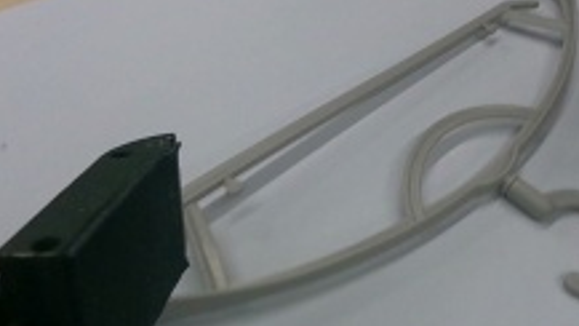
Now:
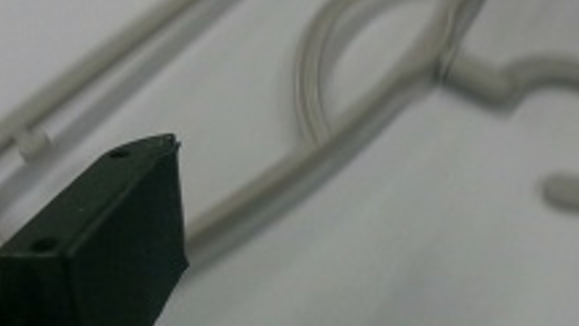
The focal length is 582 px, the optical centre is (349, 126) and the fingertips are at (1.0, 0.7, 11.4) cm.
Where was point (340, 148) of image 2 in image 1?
[428, 227]
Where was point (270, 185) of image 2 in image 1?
[375, 246]
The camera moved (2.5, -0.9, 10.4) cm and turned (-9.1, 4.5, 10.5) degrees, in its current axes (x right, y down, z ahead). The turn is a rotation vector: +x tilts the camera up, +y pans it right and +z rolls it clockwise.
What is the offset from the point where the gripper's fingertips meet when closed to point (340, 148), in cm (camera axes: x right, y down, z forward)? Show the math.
Match in image 1: (428, 227)
Lens distortion: small
Without the rotation = (428, 227) rotated by (9.1, -4.5, -10.5) degrees = (390, 122)
Parallax in x = 390 - 340 = 50 px
Pixels from centre = 390 - 349 = 41 px
Depth = (focal length · move right - pixels from centre · move ahead) / parallax = (582 · 2.5 - 41 · 10.4) / 50 = (1455 - 426.4) / 50 = 1028.6 / 50 = 20.6 cm
Right of the camera = (x - centre x) · depth / focal length = (340 - 349) · 20.6 / 582 = -0.3 cm
Down from the camera = (y - centre y) · depth / focal length = (148 - 126) · 20.6 / 582 = 0.8 cm
From the fingertips = (right, down, depth) - fingertips = (-0.3, 0.8, 20.6) - (1.0, 0.7, 11.4) = (-1.3, 0.1, 9.2) cm
Between the fingers? no
